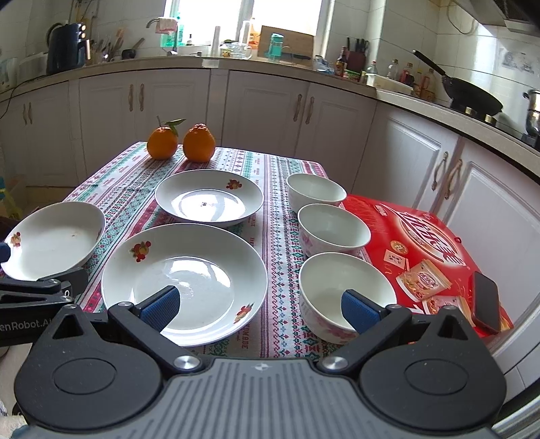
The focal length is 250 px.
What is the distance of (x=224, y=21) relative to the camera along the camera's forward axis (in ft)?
4.055

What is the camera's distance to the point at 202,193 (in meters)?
0.456

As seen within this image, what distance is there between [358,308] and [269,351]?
0.480ft

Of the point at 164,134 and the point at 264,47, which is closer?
the point at 164,134

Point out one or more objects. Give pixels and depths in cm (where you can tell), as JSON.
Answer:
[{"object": "table", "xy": [280, 209], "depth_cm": 45.7}, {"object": "red box", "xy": [421, 236], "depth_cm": 48.3}, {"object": "phone", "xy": [486, 306]}]

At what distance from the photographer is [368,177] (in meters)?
1.203

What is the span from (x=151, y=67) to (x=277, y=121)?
68.3 cm

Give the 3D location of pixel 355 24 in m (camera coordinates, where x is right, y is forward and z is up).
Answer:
(0.636, 1.178, 1.402)

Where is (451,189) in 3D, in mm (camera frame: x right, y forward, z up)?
(613, 631, 136)

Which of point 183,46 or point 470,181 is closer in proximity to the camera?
point 470,181

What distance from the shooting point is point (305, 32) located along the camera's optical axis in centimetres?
130.5

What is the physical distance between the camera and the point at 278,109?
3.659ft

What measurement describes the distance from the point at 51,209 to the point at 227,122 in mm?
992

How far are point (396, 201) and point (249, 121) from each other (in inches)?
30.48

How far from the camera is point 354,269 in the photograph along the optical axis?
284mm

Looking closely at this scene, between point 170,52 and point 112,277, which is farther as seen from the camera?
point 170,52

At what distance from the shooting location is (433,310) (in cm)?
31.6

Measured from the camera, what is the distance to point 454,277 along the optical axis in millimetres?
385
